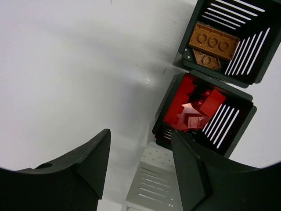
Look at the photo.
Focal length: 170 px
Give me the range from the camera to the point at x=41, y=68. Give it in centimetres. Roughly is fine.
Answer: 29 centimetres
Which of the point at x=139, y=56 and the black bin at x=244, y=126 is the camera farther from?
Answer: the point at x=139, y=56
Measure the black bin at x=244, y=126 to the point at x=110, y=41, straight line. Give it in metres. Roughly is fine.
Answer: 0.22 metres
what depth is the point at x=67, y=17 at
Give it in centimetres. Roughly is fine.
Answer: 27 centimetres
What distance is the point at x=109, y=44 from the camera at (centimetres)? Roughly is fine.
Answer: 27 centimetres
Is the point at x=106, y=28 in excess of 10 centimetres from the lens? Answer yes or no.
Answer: yes
